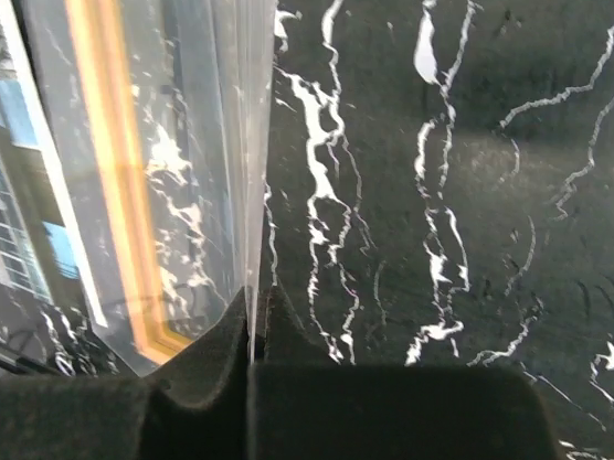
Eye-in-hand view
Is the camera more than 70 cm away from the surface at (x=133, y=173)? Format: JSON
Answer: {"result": false}
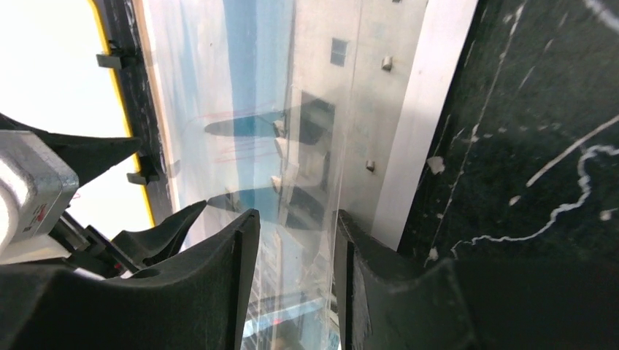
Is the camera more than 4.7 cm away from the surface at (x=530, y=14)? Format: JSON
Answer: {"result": true}
